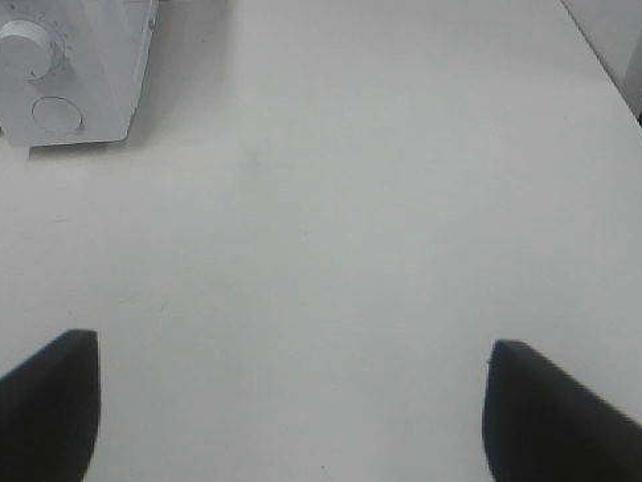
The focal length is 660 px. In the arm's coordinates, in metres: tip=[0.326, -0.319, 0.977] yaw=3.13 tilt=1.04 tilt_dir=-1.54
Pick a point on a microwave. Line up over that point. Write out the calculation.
Microwave: at (15, 20)
Where the gripper would land: below the picture
Error right in the picture ≈ -0.197 m
Error up in the picture ≈ 0.335 m
Picture right, in the arm's axes = (cos(yaw), sin(yaw)) = (cos(3.13), sin(3.13)) = (-1.000, 0.012)
Picture up, in the arm's axes = (-sin(yaw), cos(yaw)) = (-0.012, -1.000)
Move = error right · picture right + error up · picture up = -0.197 · (-1.000, 0.012) + 0.335 · (-0.012, -1.000) = (0.193, -0.337) m
Goal = tip + move = (0.326, -0.319) + (0.193, -0.337) = (0.519, -0.656) m
Distance to move = √(0.193² + (-0.337)²) = 0.388 m
Lined up already (within 0.02 m)? 0.388 ≥ 0.02, so no
